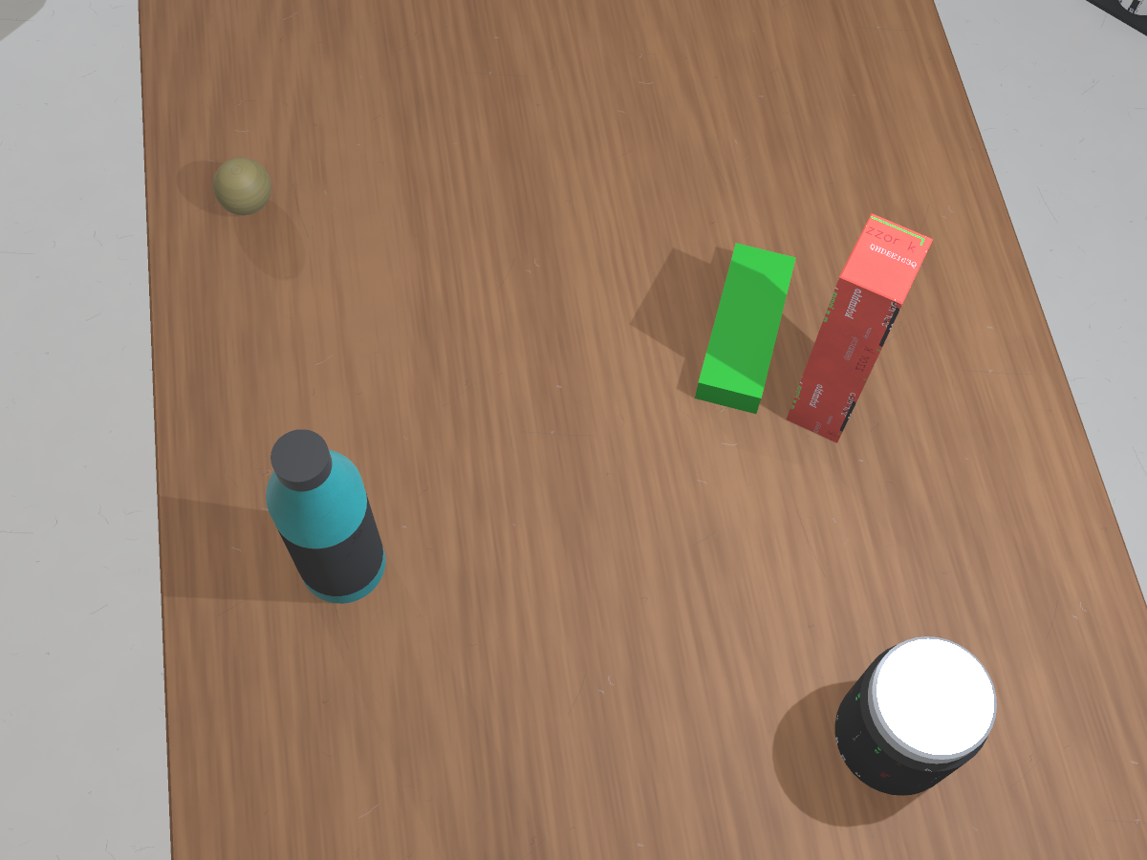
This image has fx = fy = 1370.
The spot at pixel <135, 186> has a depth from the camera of 178.0 cm.
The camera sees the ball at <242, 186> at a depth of 93.8 cm.
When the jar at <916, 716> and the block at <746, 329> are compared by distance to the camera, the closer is the jar.
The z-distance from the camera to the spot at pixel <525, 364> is 92.4 cm.
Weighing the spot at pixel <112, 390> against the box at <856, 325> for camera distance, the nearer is the box at <856, 325>.
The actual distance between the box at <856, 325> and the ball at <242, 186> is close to 43.3 cm.
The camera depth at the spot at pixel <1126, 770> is 81.7 cm.
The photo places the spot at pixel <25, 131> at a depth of 181.4 cm.
